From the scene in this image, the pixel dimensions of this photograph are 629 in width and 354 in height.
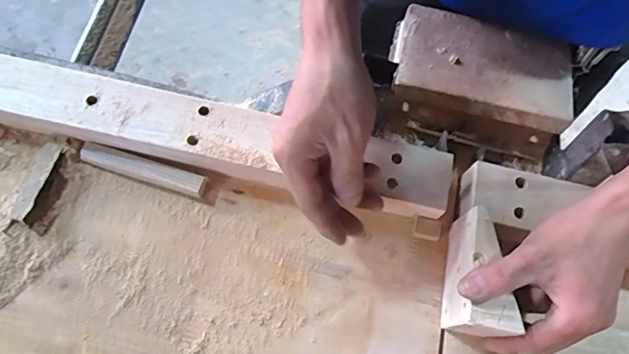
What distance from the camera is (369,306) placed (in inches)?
14.39

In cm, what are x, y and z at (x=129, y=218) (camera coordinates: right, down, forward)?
(-15.2, 3.4, 38.0)

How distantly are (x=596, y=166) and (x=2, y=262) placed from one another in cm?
47.8

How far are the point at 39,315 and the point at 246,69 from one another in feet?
3.364

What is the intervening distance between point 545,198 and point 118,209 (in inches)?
13.65

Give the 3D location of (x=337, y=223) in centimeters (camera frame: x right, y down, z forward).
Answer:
(1.6, 3.3, 32.7)

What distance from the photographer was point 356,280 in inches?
14.66

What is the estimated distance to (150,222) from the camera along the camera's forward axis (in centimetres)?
38.0

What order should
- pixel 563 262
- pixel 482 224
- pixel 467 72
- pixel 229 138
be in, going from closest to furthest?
pixel 563 262, pixel 482 224, pixel 229 138, pixel 467 72

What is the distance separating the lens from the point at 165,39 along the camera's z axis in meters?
1.311

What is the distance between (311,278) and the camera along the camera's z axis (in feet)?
1.218

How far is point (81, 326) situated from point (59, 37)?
122.9 cm

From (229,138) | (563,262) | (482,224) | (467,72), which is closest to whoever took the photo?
(563,262)

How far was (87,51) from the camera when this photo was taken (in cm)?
50.1

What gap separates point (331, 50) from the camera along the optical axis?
0.285m

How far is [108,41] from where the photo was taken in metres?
0.518

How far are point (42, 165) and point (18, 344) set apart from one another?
5.52 inches

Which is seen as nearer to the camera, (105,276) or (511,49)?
(105,276)

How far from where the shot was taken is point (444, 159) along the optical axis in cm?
37.7

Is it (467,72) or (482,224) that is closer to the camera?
(482,224)

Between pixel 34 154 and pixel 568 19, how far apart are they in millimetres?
470

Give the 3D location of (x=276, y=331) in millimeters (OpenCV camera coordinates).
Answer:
(-29, 119, 355)

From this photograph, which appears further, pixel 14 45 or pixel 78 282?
pixel 14 45
